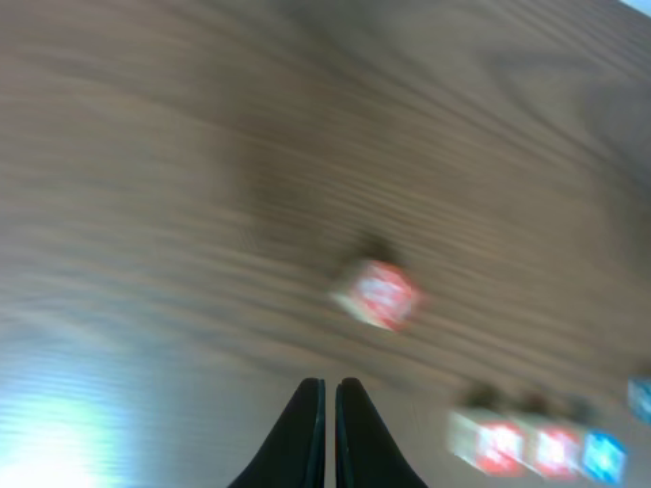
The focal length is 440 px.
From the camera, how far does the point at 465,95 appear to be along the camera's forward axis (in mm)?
322

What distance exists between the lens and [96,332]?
0.24 m

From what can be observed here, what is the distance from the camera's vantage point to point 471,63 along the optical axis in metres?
0.33

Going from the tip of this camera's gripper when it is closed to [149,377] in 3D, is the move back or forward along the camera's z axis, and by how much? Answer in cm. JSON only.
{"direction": "forward", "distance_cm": 15.5}

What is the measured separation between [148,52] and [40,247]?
0.410 feet

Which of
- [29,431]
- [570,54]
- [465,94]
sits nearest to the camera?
[29,431]

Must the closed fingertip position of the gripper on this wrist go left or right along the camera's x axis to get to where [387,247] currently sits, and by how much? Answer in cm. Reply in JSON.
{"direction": "right", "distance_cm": 4.2}

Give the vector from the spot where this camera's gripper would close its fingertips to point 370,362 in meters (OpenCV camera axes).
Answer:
(0.031, 0.045, 0.198)

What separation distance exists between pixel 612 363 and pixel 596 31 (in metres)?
0.28

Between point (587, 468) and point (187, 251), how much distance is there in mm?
316

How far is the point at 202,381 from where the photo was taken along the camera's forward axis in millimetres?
259

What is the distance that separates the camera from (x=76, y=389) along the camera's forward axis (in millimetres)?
238

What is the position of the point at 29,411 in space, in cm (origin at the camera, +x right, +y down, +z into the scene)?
(-15.6, 8.8, 23.0)

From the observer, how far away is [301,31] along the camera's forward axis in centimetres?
28.4

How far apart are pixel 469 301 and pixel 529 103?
0.16 metres

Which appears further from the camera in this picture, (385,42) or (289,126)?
(385,42)

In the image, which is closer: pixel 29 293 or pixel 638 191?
pixel 29 293

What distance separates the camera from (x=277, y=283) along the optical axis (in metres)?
0.27

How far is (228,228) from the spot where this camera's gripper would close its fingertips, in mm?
185

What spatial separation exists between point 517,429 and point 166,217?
271mm

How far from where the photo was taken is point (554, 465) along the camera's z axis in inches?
11.83

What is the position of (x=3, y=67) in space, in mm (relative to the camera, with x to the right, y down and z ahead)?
(-170, -93, 231)

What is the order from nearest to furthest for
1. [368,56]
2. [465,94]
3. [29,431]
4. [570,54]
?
[29,431], [368,56], [465,94], [570,54]

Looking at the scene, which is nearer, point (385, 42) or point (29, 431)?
point (29, 431)

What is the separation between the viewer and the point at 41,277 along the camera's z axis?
0.768 feet

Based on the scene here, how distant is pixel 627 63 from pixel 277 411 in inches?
15.93

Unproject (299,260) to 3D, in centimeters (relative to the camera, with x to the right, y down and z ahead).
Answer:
(-1.7, 1.1, 27.9)
